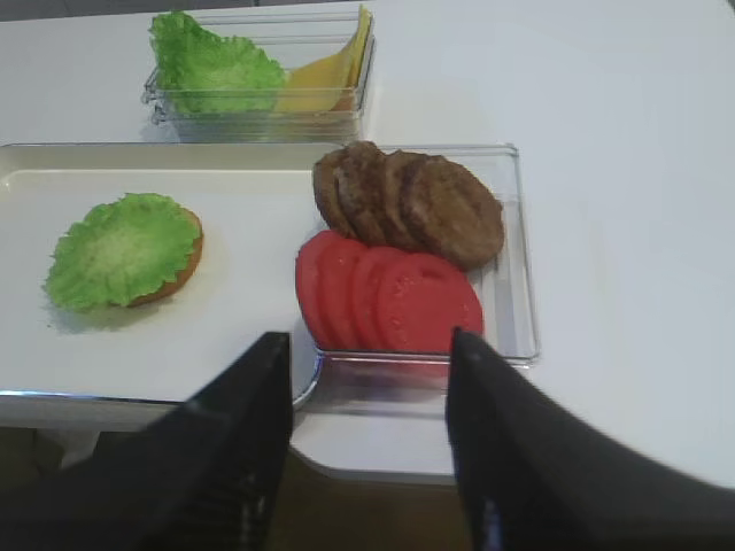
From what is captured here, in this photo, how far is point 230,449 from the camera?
0.076 meters

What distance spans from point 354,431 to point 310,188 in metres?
0.228

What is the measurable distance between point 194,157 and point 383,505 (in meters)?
0.343

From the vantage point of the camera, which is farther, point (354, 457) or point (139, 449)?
point (354, 457)

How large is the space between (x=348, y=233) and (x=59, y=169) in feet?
1.116

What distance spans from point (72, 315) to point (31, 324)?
0.031 m

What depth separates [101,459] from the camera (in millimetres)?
69

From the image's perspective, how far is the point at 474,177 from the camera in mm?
438

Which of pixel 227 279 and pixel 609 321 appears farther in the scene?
pixel 227 279

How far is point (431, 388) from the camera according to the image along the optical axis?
365 mm

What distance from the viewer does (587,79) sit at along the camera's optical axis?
0.570 meters

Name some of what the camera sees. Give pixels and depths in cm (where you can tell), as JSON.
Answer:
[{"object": "brown meat patties", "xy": [414, 204], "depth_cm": 38.6}, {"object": "clear plastic box", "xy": [505, 247]}, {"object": "round red tomato slices", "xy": [389, 293], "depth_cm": 35.8}]

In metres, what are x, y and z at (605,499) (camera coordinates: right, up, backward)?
(0.024, -0.024, -0.057)

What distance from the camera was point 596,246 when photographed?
16.95 inches

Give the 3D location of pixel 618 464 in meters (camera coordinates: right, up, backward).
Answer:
(0.030, -0.025, -0.068)

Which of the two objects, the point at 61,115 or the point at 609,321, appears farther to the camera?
the point at 61,115

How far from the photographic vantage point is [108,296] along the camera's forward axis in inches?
16.22

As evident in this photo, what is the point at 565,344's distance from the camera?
378 millimetres
